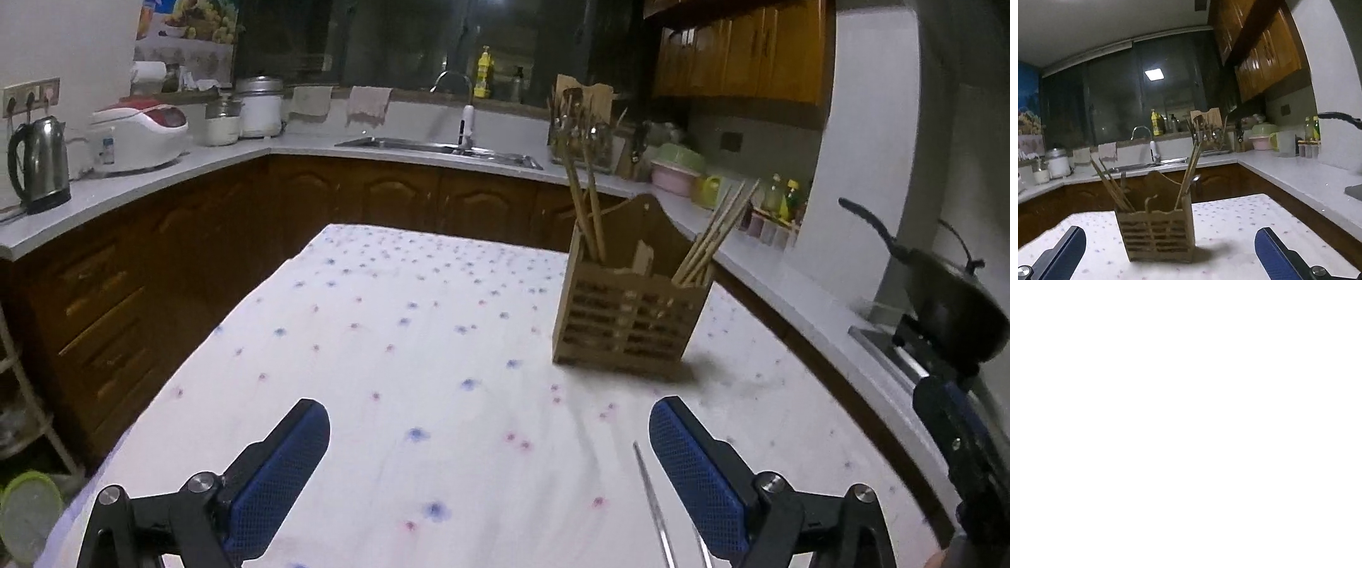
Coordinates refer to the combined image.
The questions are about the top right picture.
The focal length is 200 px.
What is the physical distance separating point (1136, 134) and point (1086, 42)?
4.181 ft

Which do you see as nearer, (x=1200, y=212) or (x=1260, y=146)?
(x=1200, y=212)

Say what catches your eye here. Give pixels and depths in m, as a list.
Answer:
- grey counter (1313, 180): 0.596 m
- slatted wooden utensil holder (1160, 234): 0.356 m

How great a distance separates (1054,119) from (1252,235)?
8.579 feet

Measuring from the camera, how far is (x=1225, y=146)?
1.868 metres

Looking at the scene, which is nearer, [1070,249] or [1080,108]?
[1070,249]

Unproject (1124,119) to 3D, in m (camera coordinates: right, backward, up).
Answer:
(-0.718, -2.176, 0.241)

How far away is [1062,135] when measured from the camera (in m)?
2.171

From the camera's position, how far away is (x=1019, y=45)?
1.421m

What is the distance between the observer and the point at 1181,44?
218.9cm

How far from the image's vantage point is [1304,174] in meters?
0.697

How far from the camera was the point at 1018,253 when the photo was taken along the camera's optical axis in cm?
34.6

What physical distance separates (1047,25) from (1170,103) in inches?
62.13

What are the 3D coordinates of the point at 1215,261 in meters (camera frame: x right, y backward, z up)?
(0.055, -0.342, -0.231)

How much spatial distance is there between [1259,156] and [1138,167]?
1068 millimetres

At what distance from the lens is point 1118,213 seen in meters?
0.367

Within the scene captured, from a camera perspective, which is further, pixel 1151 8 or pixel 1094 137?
pixel 1094 137

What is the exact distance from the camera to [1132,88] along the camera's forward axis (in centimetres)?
219.2
